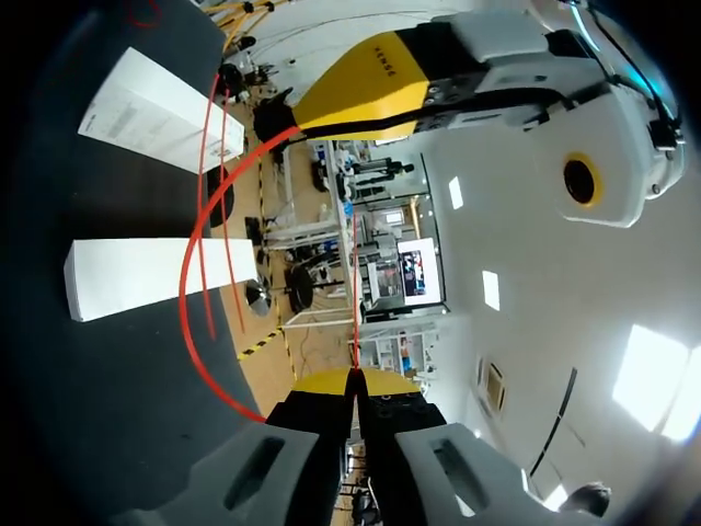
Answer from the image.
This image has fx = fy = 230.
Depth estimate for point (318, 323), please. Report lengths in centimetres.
That's 188.3 cm.
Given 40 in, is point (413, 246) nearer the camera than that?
No.
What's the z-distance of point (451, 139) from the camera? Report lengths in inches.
Approximately 147.6 in.
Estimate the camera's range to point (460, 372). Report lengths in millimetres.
4295 mm.
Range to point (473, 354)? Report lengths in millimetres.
I'd estimate 4147 mm.
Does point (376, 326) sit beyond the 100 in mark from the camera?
Yes.
